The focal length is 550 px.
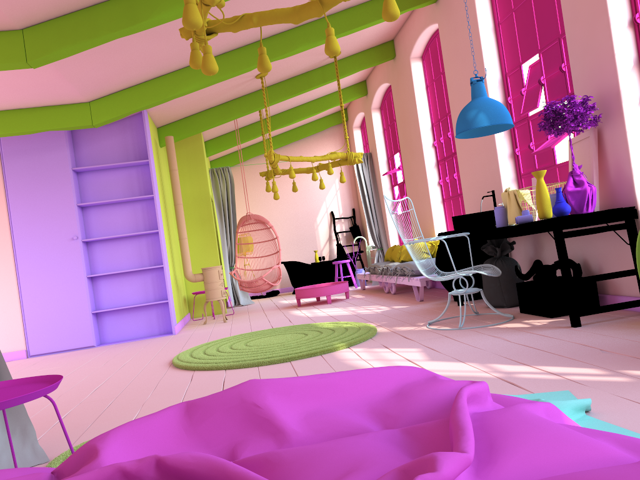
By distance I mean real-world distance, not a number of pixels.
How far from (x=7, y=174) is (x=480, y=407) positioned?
731 centimetres

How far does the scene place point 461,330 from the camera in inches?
181

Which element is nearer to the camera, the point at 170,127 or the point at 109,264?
the point at 109,264

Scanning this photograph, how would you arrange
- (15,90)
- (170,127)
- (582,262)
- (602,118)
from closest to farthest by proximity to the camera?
(602,118) → (582,262) → (15,90) → (170,127)

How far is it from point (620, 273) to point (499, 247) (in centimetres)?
167

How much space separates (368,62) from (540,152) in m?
4.51

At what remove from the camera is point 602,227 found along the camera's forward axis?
4147mm

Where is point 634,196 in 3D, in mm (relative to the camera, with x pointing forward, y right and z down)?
(4209, 2385, -378)

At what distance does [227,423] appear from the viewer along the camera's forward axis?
1325mm

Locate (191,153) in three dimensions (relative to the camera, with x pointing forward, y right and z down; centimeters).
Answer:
(958, -222, -161)

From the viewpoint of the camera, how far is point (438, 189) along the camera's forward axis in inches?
336

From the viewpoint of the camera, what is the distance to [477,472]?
98 cm

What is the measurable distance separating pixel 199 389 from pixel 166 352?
2128 millimetres

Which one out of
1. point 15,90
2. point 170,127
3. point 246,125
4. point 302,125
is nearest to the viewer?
point 15,90

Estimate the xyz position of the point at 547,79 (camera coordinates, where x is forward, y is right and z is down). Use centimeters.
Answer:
(545, 224, -165)

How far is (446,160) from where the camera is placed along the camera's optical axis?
822 cm

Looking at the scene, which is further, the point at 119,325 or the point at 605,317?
the point at 119,325

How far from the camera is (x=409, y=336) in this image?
465cm

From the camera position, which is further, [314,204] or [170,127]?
[314,204]

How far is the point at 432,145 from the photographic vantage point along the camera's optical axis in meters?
8.56

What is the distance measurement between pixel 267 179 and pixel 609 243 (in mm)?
5841

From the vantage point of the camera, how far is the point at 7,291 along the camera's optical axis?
23.1ft

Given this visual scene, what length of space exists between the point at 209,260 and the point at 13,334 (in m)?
3.34
